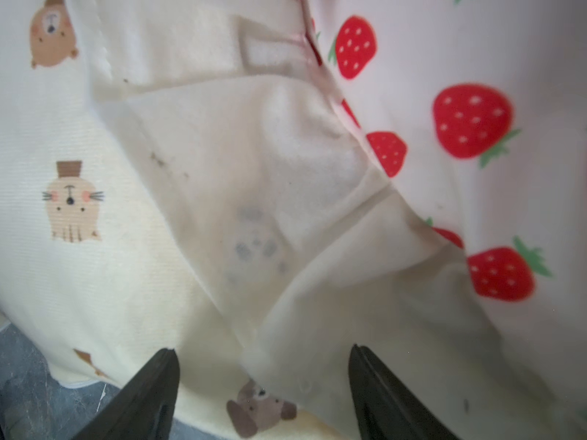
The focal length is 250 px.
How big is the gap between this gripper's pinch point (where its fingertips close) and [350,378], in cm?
3.4

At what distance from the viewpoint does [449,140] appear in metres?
0.079

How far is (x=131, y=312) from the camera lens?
0.319 feet

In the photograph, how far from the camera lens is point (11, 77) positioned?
91mm

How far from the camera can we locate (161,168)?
8.6 cm

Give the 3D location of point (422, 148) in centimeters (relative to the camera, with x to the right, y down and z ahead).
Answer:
(4.1, -2.2, 8.7)

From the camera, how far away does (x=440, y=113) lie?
0.077m

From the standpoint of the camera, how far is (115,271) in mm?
95

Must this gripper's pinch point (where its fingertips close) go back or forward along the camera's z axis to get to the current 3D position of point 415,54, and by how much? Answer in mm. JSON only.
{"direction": "back", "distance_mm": 18}

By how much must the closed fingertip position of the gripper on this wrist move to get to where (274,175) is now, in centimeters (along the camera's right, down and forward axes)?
(0.3, -6.8, 0.8)

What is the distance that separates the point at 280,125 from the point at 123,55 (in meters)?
0.061

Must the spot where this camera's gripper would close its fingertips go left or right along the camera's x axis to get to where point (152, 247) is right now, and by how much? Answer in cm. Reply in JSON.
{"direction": "left", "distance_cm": 4.5}

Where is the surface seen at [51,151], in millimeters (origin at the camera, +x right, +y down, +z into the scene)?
(-101, -27, 90)

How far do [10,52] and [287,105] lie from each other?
0.120m

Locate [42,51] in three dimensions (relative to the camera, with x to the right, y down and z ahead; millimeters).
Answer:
(-101, -63, 87)

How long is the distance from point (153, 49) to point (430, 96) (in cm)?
9.3

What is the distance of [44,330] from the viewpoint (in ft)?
0.377

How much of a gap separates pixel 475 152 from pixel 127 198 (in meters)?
0.117

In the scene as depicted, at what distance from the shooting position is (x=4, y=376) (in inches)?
10.55

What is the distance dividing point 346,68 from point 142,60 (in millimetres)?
74

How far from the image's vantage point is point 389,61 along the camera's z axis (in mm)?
82

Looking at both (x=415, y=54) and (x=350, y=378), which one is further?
(x=350, y=378)

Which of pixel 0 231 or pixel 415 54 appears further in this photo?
pixel 0 231

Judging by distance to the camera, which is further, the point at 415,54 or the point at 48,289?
the point at 48,289

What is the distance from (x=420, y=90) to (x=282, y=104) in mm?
49
